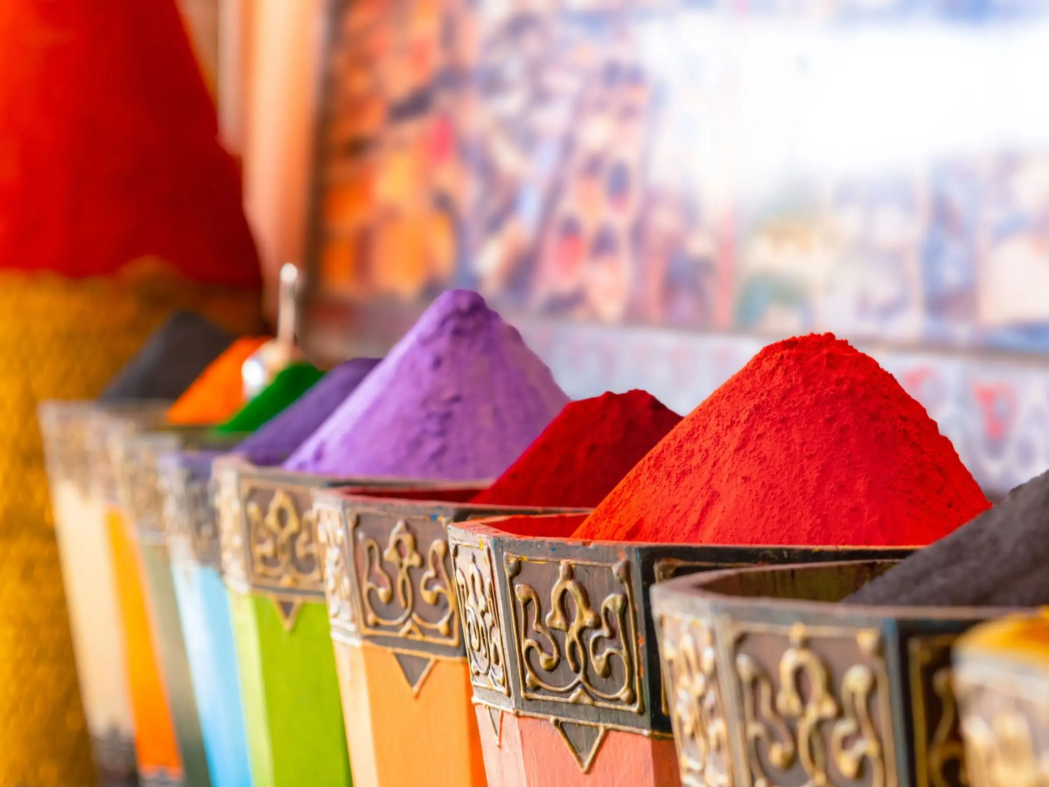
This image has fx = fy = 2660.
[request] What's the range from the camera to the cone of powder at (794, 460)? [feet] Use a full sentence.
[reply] The distance from the camera to the cone of powder at (794, 460) is 5.9 ft.
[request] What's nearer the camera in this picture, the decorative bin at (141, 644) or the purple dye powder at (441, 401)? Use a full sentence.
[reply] Of the decorative bin at (141, 644) and the purple dye powder at (441, 401), nearest the camera position is the purple dye powder.
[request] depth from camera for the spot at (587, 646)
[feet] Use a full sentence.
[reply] Measured from the camera, the spot at (587, 646) is 5.7 ft away.
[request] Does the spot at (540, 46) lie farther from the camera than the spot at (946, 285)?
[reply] Yep.
